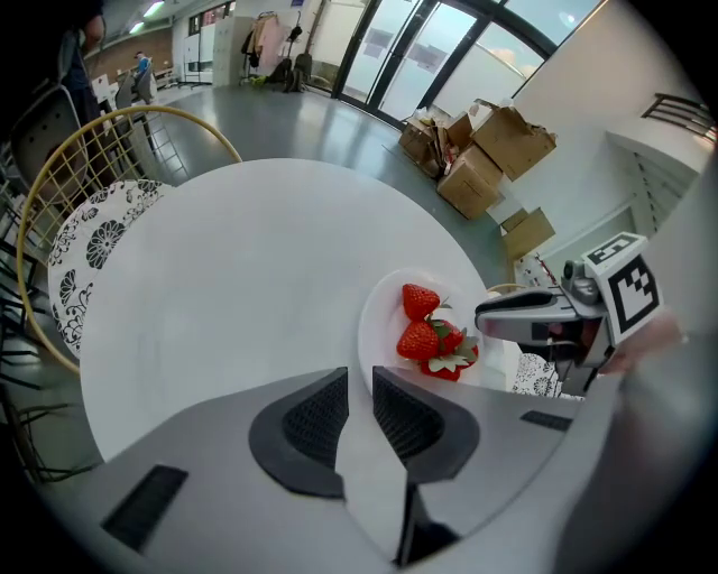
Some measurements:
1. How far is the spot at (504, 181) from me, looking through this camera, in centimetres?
about 154.5cm
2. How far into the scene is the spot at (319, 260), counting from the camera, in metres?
about 0.156m
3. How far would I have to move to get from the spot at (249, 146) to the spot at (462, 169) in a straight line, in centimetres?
about 210.0cm
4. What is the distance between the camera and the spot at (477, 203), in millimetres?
about 1542mm
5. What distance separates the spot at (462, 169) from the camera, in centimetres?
about 135.2cm
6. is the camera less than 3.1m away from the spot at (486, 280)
yes
